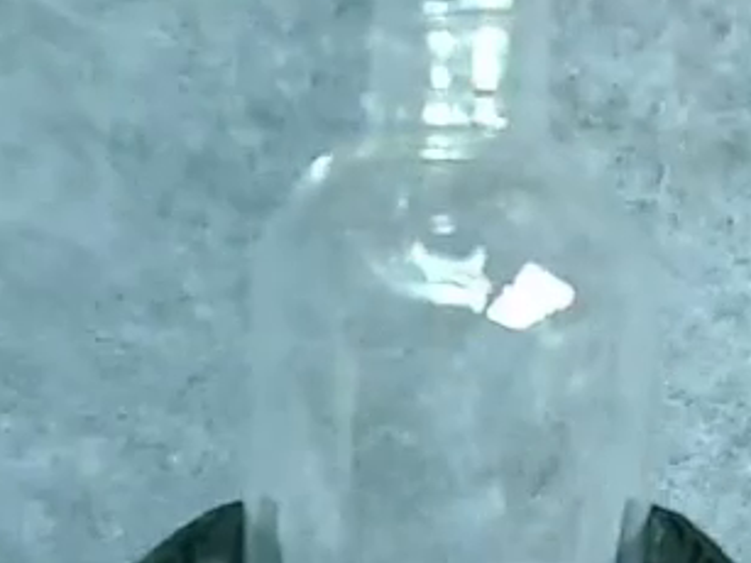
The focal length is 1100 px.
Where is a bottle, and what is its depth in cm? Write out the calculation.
Position in the image: (456, 321)
Edge pixels: (252, 438), (643, 455)
Apparent size = √((643 - 252)² + (455 - 438)²) = 391 px
Actual size ≈ 5.6 cm
Distance from the camera = focal length × actual size / apparent size = 1100 × 5.6 / 391 = 15.8 cm
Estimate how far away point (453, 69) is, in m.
0.14
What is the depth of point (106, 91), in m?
0.15
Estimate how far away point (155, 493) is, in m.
0.17
